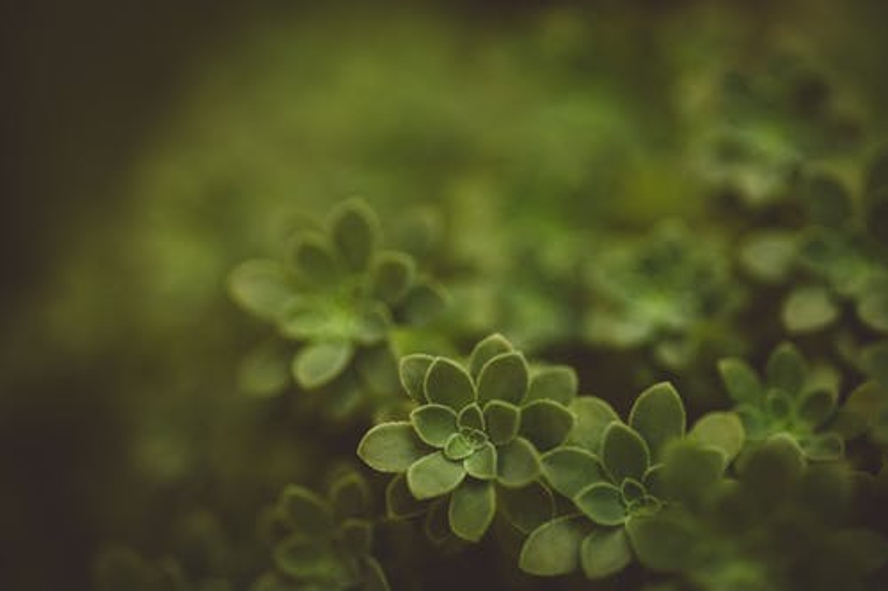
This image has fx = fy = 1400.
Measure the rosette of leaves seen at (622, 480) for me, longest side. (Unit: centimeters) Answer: About 5.3 centimetres.
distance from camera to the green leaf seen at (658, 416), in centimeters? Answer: About 29.3 centimetres.
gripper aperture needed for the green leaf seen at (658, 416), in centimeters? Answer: About 1.2 centimetres.
